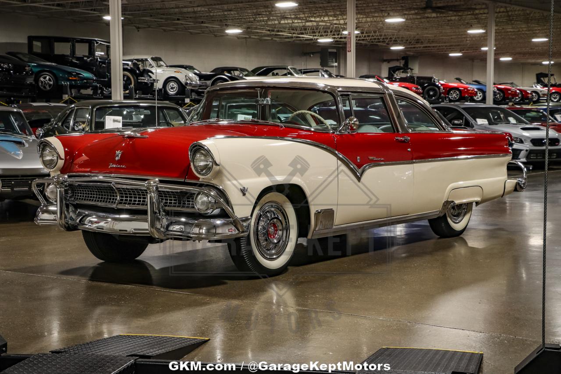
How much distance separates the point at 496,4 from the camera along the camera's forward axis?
23.5 m

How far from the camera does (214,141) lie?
4.88 m

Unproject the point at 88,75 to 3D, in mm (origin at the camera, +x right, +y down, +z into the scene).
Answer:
(-5669, -3284, 19281)

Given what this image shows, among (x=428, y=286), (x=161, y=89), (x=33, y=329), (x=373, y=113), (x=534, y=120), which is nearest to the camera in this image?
(x=33, y=329)

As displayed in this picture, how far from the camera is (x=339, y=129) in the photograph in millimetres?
5738

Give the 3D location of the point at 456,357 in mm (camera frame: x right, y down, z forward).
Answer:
(904, 874, 3350)

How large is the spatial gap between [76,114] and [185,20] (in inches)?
857

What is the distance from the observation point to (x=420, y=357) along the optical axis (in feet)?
11.0

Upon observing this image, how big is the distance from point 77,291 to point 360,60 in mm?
41460

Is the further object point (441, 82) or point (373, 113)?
point (441, 82)

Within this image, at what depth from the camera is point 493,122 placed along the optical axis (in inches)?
612

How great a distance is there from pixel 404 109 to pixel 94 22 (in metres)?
27.0

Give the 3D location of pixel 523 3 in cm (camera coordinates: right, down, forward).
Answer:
(873, -658, 2347)

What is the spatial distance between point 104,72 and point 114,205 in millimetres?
17092

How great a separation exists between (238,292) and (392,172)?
2.00 meters

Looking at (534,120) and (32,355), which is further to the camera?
(534,120)

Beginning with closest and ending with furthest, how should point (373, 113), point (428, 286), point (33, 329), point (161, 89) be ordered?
point (33, 329), point (428, 286), point (373, 113), point (161, 89)

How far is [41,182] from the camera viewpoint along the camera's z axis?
556 centimetres

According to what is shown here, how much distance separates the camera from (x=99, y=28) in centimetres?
3119

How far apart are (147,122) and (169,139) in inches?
172

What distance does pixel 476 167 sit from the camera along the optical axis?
7020 millimetres

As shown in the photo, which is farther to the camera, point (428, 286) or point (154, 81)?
point (154, 81)

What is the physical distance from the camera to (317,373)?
2916 millimetres
